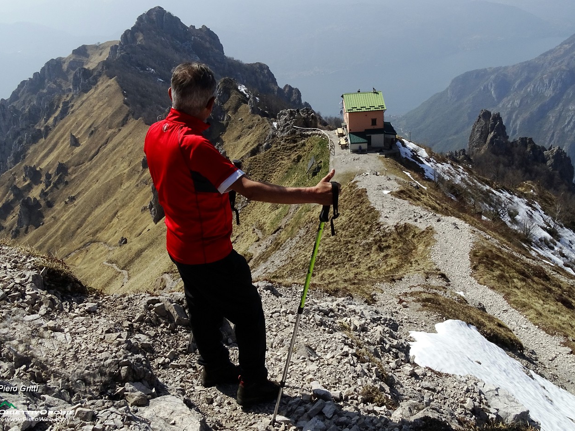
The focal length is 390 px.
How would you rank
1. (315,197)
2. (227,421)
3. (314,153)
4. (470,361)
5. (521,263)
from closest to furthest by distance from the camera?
(315,197) → (227,421) → (470,361) → (521,263) → (314,153)

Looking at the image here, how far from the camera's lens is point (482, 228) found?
33861mm

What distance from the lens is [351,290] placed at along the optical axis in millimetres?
18245

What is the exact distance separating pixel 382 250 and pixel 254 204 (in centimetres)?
2881

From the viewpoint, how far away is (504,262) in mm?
26703

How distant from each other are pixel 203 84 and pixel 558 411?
14.9 metres

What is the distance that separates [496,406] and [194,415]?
6668mm

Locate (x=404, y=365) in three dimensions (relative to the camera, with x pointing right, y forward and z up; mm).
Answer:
(2960, 9948, -3809)

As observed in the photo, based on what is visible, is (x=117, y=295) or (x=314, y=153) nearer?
(x=117, y=295)

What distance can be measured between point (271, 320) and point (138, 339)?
3.52m

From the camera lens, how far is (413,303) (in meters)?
17.9

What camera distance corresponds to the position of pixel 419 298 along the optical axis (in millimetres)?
18836

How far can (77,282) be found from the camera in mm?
8937

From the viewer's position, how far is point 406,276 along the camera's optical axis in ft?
76.4

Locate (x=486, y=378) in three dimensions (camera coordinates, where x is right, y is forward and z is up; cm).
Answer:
(615, 1212, -502)

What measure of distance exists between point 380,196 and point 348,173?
9.19 m

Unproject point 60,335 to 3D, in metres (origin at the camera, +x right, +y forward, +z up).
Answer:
(-3.86, 6.62, -2.04)

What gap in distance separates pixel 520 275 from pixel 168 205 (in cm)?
2680

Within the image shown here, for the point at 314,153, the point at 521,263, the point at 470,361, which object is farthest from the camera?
the point at 314,153

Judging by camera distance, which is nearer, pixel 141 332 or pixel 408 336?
pixel 141 332

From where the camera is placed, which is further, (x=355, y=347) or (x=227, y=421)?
(x=355, y=347)

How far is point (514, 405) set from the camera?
8.56 meters

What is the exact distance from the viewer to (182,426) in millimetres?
5364
